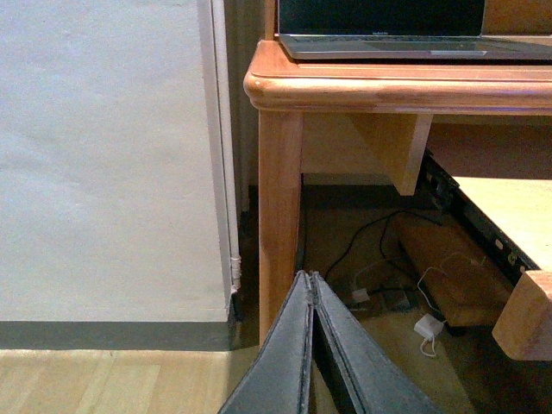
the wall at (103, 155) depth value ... 61.0 centimetres
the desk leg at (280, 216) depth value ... 33.5 centimetres
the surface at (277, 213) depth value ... 33.4 centimetres
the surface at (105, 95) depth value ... 55.5 centimetres
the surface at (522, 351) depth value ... 17.3 centimetres
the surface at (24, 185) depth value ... 63.4 centimetres
